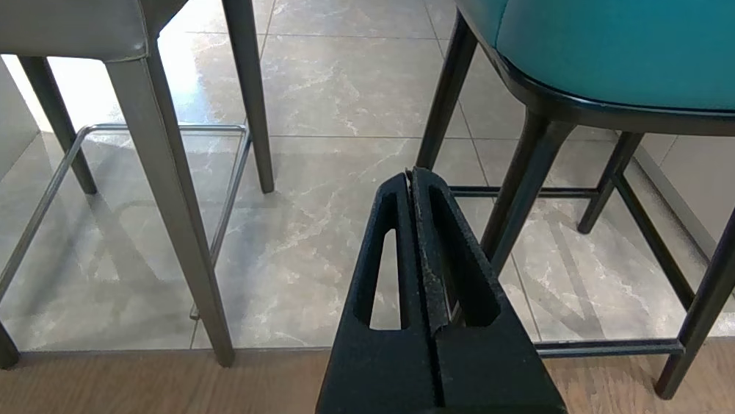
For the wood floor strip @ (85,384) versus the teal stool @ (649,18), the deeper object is the wood floor strip.
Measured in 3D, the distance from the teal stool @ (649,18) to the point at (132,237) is 96.9 centimeters.
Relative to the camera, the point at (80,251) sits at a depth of 94.6 centimeters.
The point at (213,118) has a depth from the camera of 129.5 centimeters.
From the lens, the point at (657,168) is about 107.3 centimeters away.
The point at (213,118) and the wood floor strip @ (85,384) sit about 75.6 centimeters from each other.
